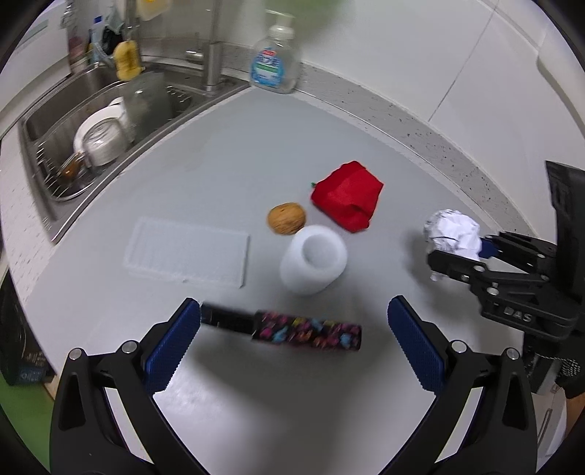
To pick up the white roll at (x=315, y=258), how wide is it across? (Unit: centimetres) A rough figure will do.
approx. 4 cm
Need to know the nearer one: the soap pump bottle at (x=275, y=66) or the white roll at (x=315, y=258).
the white roll
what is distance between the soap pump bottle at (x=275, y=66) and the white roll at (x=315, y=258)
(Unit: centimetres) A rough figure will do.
approx. 33 cm
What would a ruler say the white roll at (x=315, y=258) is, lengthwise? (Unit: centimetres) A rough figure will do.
approx. 6 cm
